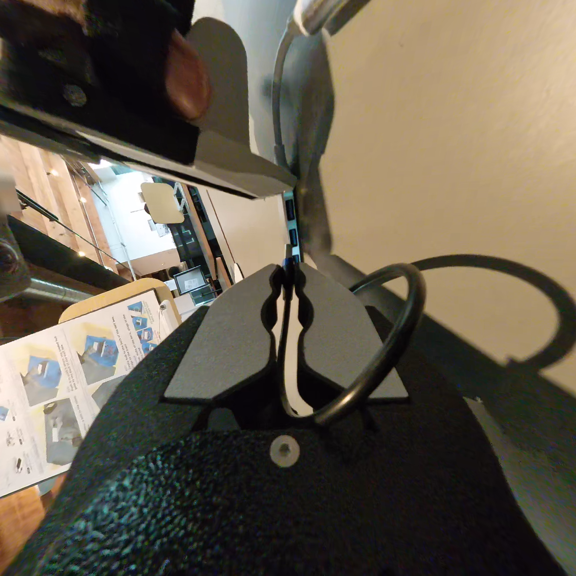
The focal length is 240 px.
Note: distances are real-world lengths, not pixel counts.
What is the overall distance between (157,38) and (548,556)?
160mm

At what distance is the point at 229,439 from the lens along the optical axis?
5.1 cm

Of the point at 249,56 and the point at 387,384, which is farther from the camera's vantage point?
the point at 249,56

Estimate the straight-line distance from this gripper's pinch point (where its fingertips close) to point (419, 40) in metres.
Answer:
0.102

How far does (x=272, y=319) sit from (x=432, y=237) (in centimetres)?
6.6

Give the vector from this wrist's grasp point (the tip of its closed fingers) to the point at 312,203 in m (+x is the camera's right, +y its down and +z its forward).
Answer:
(0.014, -0.035, -0.009)

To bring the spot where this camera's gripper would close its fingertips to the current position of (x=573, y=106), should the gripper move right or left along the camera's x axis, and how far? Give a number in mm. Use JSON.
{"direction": "right", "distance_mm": 50}

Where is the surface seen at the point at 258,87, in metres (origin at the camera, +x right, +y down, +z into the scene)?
(-0.018, -0.119, 0.144)

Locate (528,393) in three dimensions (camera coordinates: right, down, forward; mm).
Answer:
(64, 28, 64)

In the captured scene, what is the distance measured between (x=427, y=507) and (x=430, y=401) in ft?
0.083

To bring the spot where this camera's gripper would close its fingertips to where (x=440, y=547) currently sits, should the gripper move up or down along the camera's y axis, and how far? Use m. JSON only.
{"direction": "down", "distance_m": 0.052}

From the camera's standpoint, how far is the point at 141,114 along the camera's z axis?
0.284 ft

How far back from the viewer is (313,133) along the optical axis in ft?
0.365

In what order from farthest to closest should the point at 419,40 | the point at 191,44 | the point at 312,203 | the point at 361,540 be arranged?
the point at 312,203 → the point at 191,44 → the point at 419,40 → the point at 361,540

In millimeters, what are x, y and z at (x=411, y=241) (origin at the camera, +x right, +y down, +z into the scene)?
(42, -16, 82)

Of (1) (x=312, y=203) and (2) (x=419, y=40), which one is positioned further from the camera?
(1) (x=312, y=203)

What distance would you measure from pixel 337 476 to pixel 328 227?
0.347 ft

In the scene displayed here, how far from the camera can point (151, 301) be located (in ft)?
1.656

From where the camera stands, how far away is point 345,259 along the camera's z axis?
12.2 cm

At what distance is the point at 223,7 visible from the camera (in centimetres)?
15.1

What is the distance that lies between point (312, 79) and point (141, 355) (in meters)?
0.556

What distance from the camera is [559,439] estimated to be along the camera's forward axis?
6.1 centimetres

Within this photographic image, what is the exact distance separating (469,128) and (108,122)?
0.107m

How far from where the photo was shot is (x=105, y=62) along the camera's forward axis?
0.079 metres

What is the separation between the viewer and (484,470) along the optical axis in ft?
0.163

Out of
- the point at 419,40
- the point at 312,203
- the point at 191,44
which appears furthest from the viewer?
the point at 312,203

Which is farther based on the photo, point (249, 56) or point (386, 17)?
point (249, 56)
